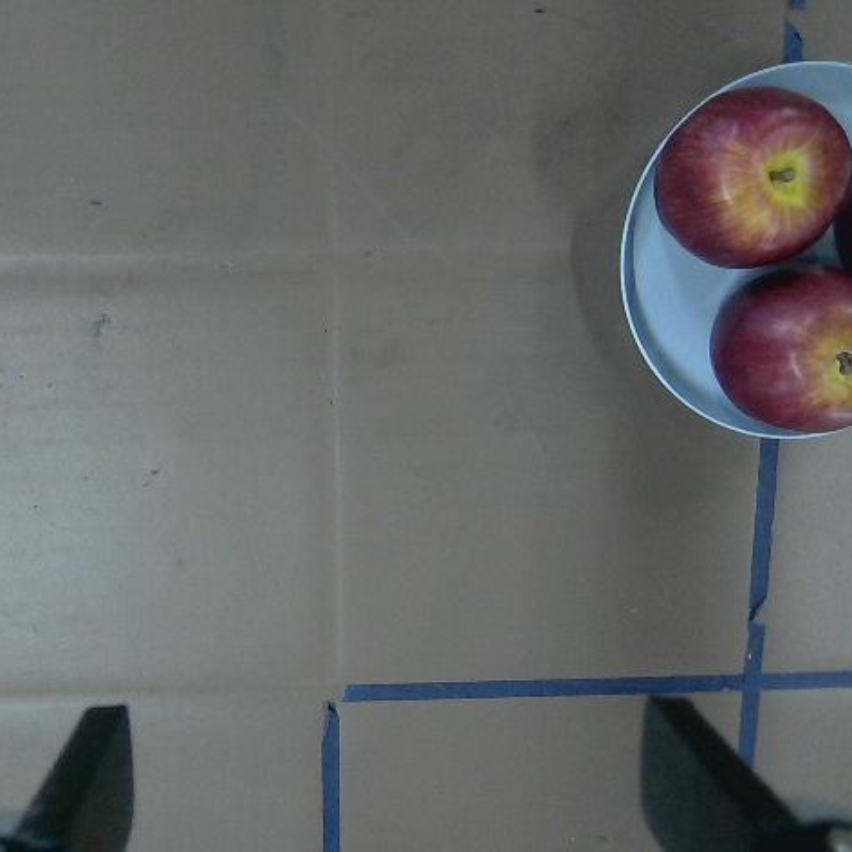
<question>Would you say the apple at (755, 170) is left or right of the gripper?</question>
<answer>Right for the apple at (755, 170).</answer>
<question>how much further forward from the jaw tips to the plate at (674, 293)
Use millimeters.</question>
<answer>The plate at (674, 293) is 277 millimeters ahead.</answer>
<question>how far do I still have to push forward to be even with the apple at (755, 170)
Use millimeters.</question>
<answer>Something like 212 millimeters.</answer>
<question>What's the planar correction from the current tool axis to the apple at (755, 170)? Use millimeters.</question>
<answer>It's 171 millimeters to the right and 143 millimeters up in the gripper's frame.</answer>
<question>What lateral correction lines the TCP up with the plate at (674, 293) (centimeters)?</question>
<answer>Just about 16.5 centimeters to the right.</answer>
